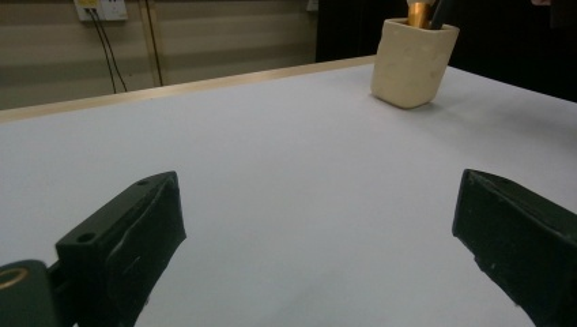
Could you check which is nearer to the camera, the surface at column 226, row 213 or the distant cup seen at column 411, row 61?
surface at column 226, row 213

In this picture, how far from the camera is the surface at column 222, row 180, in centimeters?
27

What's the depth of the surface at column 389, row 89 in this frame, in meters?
0.43

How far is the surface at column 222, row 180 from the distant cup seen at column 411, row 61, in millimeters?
295

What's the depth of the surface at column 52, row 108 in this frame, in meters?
0.41

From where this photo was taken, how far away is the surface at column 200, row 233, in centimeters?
22

